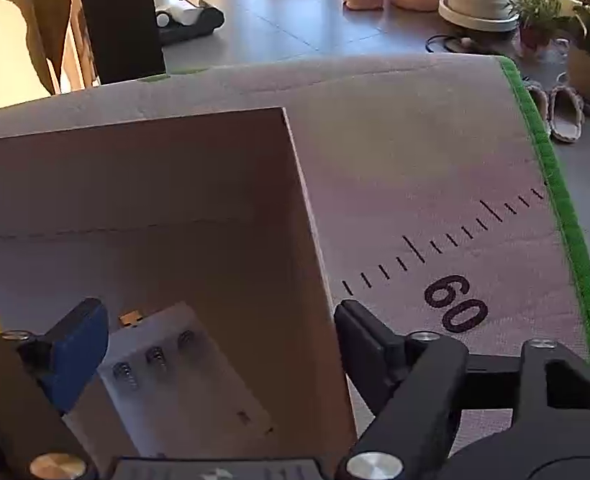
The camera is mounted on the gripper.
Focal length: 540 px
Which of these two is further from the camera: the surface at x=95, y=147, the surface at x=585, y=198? the surface at x=585, y=198
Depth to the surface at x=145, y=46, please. 143.2 centimetres
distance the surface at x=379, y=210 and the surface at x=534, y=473 23.1 centimetres
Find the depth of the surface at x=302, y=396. 20.6 centimetres
